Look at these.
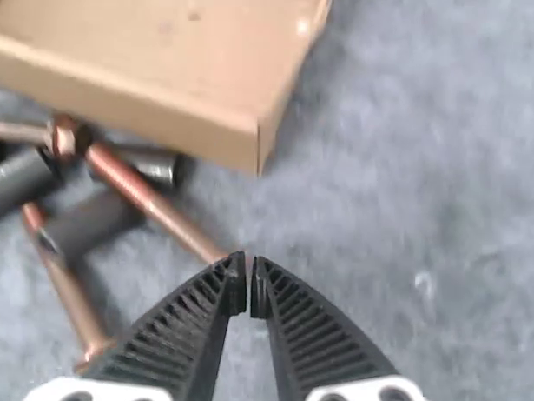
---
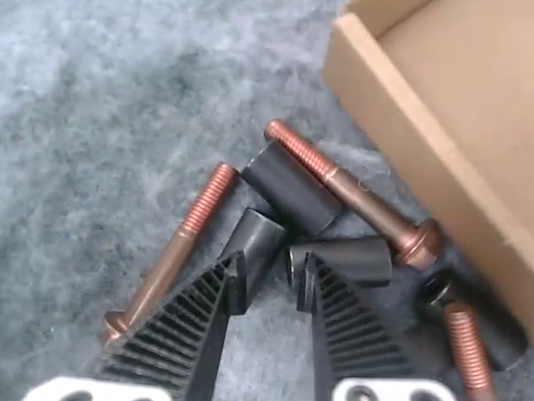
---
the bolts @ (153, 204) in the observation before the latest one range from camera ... 146 millimetres
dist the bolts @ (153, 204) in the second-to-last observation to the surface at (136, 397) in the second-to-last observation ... 84 millimetres
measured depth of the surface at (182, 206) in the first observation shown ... 167 millimetres
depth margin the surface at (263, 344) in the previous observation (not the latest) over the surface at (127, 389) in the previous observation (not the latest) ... 79 millimetres
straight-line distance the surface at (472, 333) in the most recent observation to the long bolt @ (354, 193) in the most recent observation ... 57 millimetres
